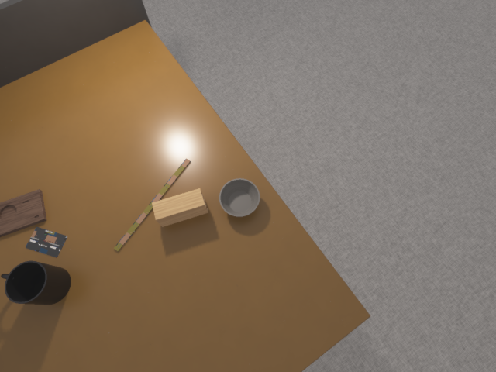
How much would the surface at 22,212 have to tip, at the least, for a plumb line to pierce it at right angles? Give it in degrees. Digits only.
0
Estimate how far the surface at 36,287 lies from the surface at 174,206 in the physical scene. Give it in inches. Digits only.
14
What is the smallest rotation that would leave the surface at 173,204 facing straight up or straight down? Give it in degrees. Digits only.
0
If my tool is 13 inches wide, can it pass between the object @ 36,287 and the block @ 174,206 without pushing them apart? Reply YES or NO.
NO.
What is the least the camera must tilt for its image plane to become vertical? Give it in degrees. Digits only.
68
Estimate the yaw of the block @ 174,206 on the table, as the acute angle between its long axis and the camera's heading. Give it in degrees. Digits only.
74
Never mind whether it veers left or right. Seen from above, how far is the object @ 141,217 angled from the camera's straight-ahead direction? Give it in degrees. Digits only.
35
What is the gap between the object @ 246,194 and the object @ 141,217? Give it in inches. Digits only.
5
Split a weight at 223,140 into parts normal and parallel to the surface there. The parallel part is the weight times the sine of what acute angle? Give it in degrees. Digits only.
0
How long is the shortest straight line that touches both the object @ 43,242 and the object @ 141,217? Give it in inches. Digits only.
5
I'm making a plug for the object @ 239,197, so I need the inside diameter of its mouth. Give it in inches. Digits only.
4
